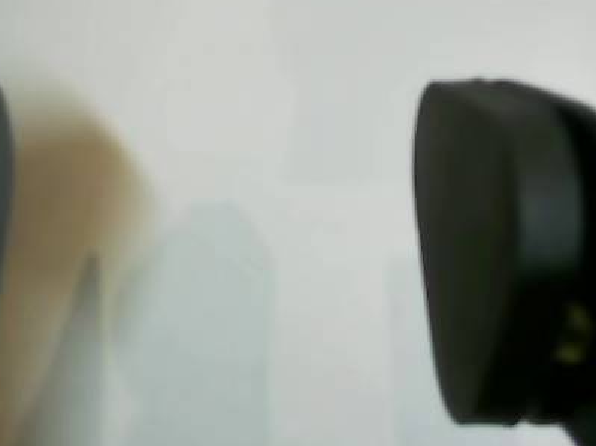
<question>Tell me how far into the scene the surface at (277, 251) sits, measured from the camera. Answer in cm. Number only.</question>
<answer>17.3</answer>
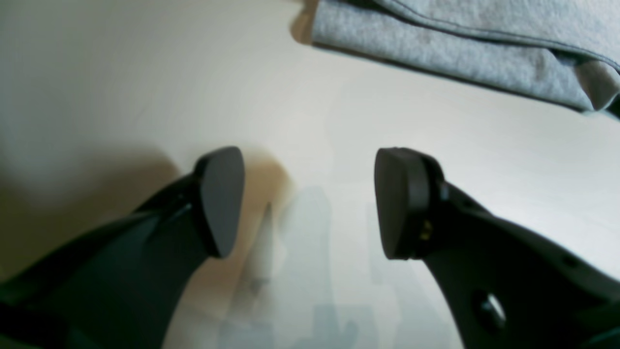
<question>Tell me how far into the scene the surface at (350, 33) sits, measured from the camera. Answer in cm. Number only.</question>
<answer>17.5</answer>
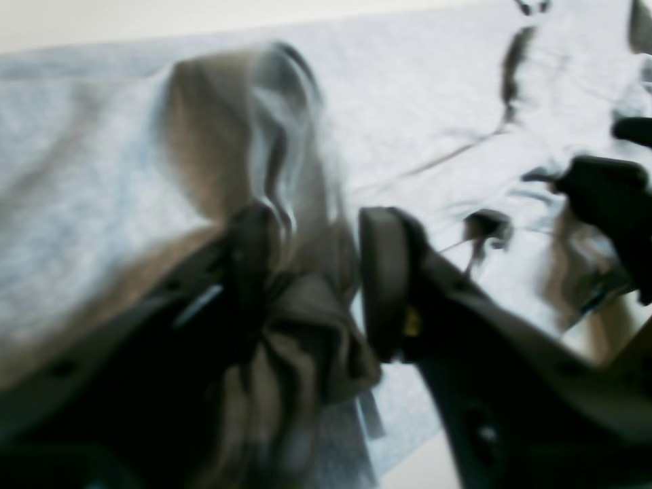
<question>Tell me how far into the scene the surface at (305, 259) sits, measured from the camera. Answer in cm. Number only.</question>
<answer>11.8</answer>
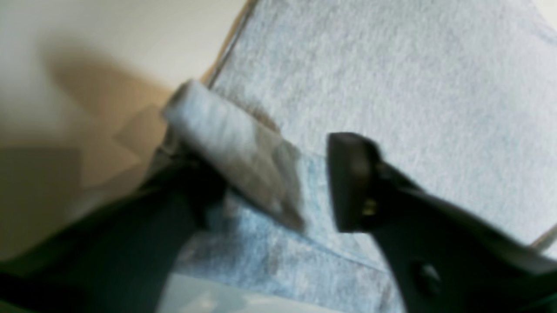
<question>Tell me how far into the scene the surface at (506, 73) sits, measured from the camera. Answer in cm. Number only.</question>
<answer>19.6</answer>
